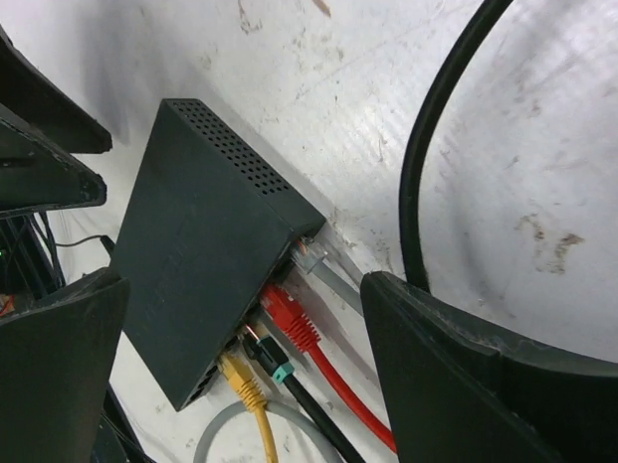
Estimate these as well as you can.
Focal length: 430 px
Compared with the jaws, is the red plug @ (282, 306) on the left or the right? Should be right.
